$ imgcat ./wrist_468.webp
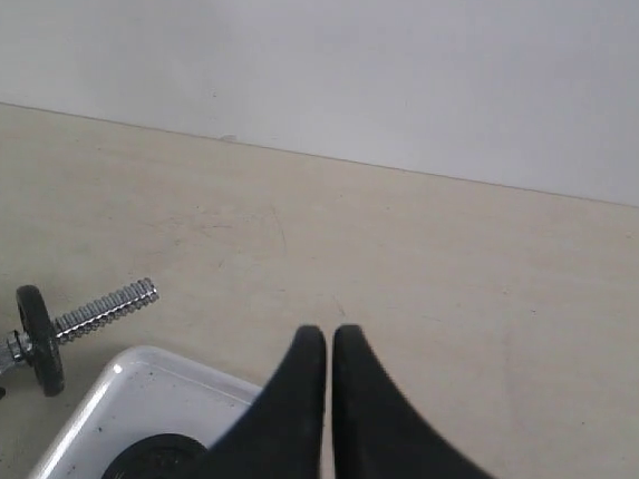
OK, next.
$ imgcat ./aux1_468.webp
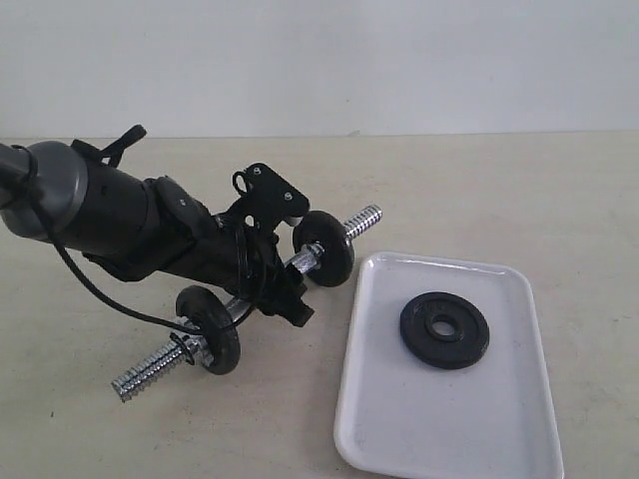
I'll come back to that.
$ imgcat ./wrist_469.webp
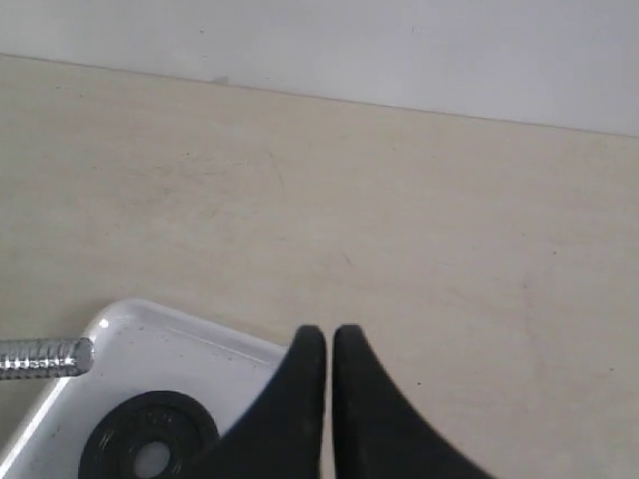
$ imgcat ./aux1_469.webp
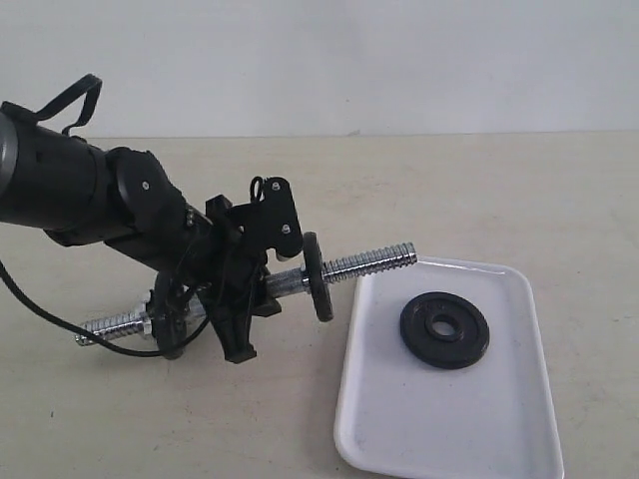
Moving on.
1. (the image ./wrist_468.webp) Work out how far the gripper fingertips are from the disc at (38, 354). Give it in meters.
0.351 m
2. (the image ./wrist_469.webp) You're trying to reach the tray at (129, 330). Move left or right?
left
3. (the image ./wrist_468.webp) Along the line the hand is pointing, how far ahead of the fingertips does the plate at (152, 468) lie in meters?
0.227 m
